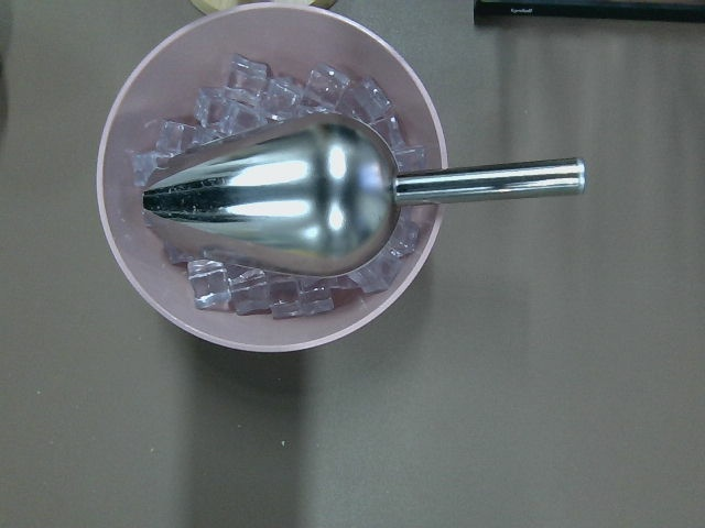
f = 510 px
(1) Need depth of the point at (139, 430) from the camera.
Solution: about 37.9 centimeters
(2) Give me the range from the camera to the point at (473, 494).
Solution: about 36.7 centimeters
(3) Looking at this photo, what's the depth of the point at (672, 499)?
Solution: about 36.1 centimeters
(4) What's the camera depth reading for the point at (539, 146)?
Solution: about 37.5 centimeters
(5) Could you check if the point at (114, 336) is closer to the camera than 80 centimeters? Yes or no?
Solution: yes
